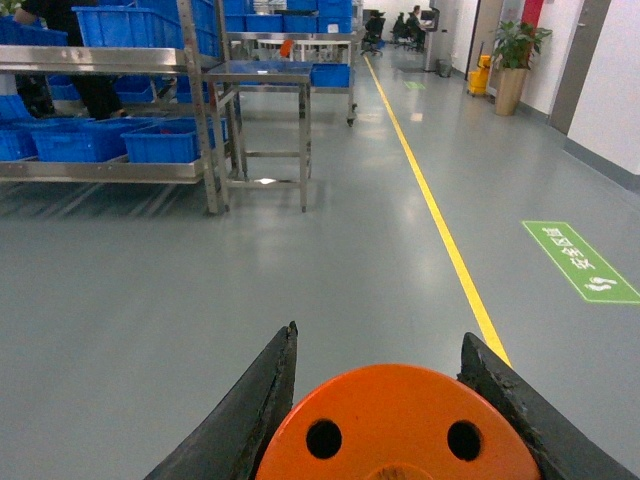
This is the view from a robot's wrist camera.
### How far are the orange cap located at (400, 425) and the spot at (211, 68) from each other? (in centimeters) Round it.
The distance is about 253 centimeters.

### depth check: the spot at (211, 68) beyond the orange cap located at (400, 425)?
yes

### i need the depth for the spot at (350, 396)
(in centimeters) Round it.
Looks like 6 centimeters.

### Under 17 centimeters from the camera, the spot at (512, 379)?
yes

